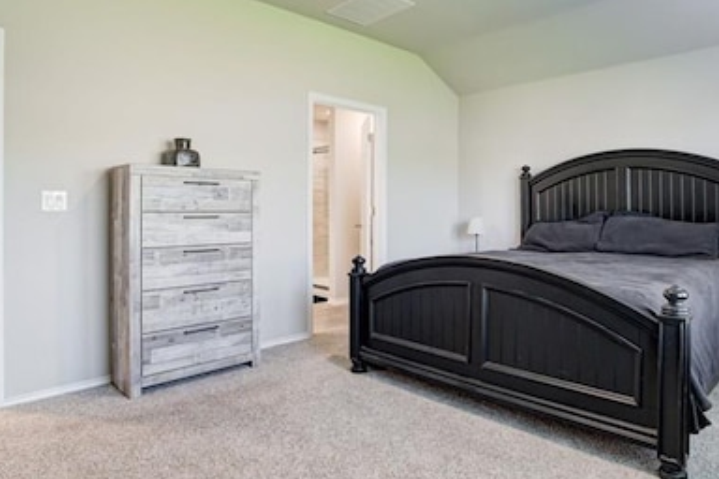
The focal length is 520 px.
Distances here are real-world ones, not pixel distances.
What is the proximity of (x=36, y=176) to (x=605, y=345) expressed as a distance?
3274mm

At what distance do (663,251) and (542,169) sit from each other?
1.67 meters

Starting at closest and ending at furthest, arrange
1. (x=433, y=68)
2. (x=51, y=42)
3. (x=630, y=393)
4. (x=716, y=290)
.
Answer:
(x=630, y=393) < (x=716, y=290) < (x=51, y=42) < (x=433, y=68)

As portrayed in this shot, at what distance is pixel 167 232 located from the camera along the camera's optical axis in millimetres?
3424

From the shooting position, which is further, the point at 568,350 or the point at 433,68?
the point at 433,68

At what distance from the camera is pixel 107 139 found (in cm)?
360

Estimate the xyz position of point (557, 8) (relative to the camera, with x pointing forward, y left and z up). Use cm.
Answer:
(388, -158, 184)

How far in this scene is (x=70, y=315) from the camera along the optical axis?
3.52 meters

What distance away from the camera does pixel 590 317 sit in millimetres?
2325

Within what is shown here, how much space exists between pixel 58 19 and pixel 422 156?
10.7 feet

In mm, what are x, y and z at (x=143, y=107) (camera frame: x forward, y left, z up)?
(3727, 1412, 898)

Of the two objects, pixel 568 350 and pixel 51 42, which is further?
pixel 51 42

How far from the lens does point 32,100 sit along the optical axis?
3332 mm

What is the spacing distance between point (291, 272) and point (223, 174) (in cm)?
115

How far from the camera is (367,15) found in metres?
4.30

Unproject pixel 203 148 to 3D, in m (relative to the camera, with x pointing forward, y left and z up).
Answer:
(3.98, 1.10, 0.67)

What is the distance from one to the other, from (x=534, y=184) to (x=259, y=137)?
2.66 meters

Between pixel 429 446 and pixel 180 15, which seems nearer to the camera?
pixel 429 446

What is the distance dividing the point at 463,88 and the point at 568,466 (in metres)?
4.31

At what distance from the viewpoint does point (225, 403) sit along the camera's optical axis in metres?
3.18

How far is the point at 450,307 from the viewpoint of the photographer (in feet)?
9.90

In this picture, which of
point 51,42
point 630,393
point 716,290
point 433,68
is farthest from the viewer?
point 433,68

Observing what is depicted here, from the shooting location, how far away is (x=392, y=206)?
5.24 metres
